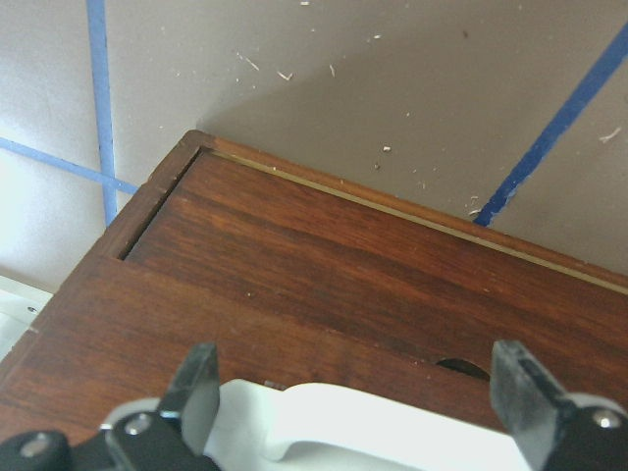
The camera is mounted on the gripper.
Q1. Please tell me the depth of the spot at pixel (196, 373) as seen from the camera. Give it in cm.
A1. 12.3 centimeters

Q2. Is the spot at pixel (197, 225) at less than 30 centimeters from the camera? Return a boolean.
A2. true

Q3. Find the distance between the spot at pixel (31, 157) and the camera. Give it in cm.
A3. 32.2 centimeters

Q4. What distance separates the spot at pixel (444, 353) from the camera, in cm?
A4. 21.4 centimeters

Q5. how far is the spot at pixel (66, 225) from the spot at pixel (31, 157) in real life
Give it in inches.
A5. 2.6 inches

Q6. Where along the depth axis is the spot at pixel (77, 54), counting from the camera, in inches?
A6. 10.1 inches

